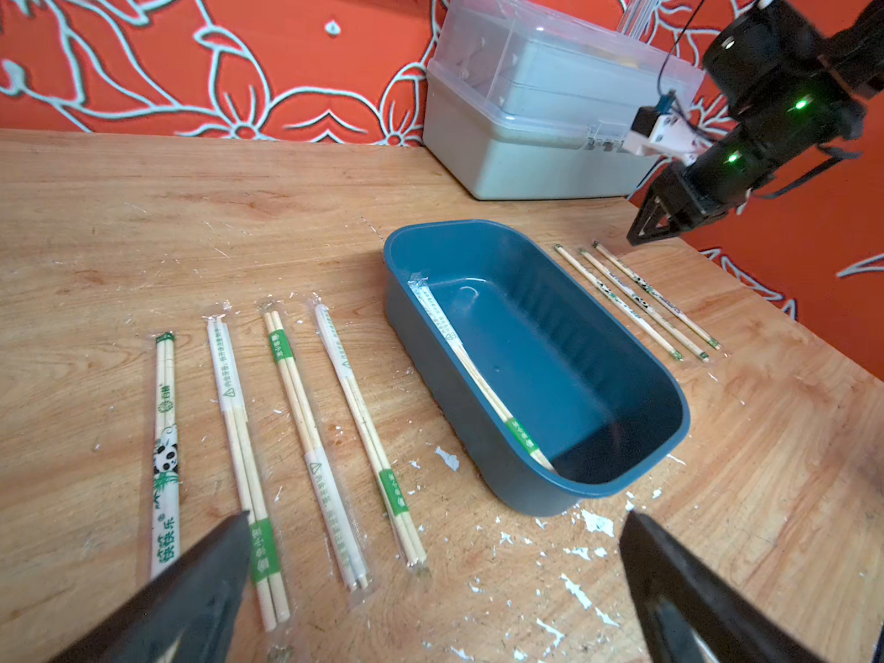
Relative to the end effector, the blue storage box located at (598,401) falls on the right.
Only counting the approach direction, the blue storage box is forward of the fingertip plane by 19.5 centimetres.
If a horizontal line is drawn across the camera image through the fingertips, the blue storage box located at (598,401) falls above it.
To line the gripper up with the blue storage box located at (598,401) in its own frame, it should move 14.4 centimetres right and 11.4 centimetres down.
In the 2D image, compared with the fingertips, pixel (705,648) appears lower.
